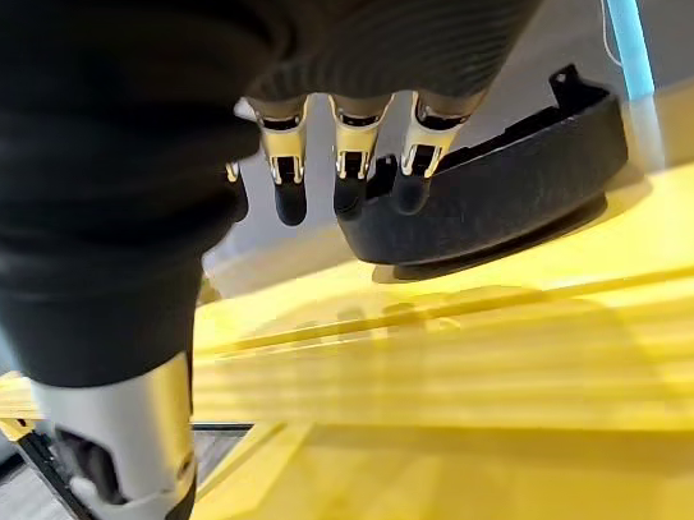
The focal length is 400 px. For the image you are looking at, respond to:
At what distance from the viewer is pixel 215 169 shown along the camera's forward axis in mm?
58

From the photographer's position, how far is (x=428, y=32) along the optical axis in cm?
7.6

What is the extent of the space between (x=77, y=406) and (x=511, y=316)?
0.14 metres

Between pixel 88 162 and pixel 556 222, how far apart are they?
0.768 feet

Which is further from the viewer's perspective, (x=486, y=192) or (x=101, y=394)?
(x=486, y=192)

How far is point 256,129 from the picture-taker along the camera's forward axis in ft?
0.21

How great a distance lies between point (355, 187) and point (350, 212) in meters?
0.02

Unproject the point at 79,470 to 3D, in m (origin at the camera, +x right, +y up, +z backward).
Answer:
(-0.048, -0.038, -0.068)

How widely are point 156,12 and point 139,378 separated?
0.05 m

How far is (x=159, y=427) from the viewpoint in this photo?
0.07 metres

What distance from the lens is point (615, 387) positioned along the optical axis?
0.15m

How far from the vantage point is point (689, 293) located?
129mm

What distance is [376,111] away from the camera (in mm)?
140

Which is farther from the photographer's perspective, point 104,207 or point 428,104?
point 428,104

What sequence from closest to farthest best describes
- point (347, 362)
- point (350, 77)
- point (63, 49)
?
point (63, 49) < point (350, 77) < point (347, 362)

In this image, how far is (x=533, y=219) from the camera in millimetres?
212

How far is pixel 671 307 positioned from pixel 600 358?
0.090 ft

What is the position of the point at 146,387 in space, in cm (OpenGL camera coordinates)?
(-3.3, -2.1, -6.4)

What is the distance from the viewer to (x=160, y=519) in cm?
7.8

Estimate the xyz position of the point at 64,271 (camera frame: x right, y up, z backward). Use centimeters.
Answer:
(-3.5, -0.1, -4.8)

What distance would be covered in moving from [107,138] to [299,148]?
119 mm

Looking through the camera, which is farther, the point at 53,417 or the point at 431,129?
the point at 431,129

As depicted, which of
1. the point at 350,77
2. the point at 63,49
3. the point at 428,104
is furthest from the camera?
the point at 428,104
